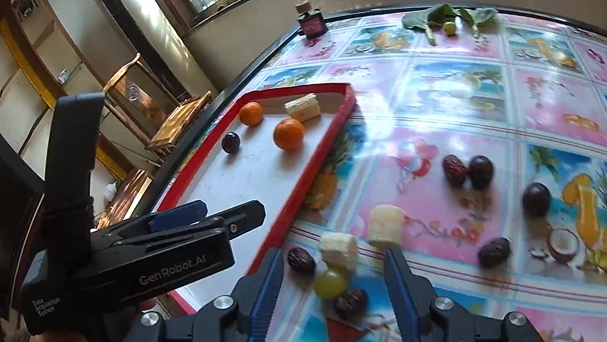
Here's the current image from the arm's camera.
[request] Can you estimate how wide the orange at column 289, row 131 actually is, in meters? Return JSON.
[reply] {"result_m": 0.033}
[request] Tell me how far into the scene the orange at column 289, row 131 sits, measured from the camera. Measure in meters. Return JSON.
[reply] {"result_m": 0.270}
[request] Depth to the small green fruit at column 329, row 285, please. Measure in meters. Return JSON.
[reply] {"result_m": 0.174}
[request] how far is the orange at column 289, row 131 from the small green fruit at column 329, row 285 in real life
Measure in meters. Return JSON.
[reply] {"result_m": 0.167}
